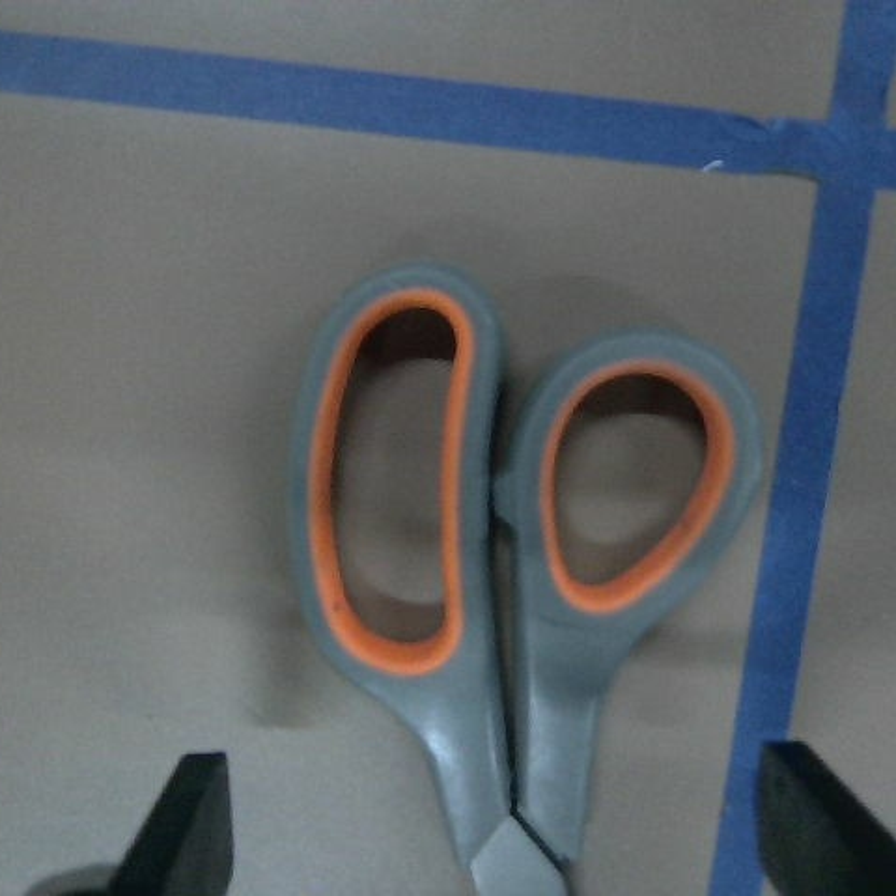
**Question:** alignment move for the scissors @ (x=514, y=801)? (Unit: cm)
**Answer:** 0.4 centimeters right and 0.4 centimeters down

